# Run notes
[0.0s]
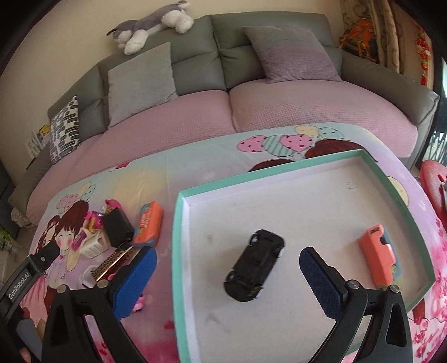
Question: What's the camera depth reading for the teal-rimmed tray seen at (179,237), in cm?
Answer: 19.3

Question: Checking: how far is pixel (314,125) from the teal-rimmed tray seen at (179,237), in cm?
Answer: 35.8

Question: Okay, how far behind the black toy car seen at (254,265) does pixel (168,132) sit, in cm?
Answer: 31.3

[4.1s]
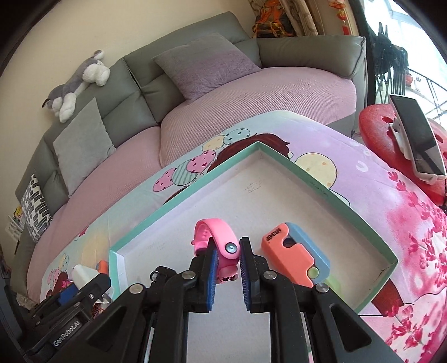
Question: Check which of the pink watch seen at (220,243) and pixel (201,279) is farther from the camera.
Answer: pink watch seen at (220,243)

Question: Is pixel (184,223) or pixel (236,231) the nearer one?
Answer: pixel (236,231)

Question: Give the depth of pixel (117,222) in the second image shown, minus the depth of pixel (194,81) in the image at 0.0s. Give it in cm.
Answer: -41.8

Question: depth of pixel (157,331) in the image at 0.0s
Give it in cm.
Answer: 14.2

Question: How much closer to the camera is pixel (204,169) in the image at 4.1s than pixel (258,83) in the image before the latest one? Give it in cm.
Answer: 34.0

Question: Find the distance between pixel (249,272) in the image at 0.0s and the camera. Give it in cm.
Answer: 15.0

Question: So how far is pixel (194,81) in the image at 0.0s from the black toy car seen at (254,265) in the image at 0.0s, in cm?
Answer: 90.3

